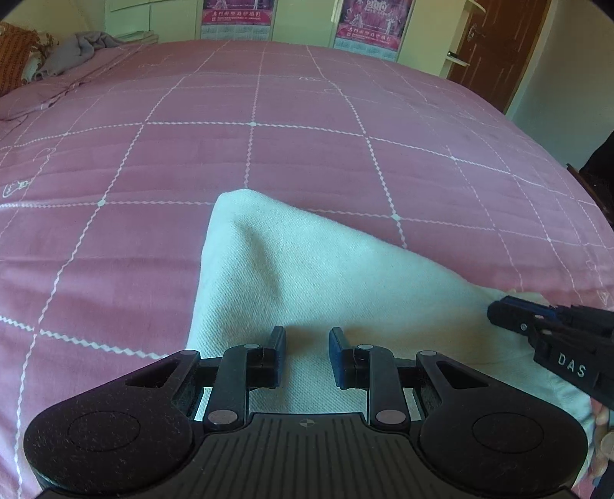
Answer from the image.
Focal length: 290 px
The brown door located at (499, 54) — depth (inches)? It's 64.3 inches away.
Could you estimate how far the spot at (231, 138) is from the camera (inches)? Around 14.2 inches.
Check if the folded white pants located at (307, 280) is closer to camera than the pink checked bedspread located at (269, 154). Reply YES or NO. YES
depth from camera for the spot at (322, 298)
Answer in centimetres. 18.4 centimetres, roughly.
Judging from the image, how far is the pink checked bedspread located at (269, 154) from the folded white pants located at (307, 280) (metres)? That's roughly 0.224 metres.
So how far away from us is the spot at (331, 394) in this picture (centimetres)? Approximately 15.3 centimetres.
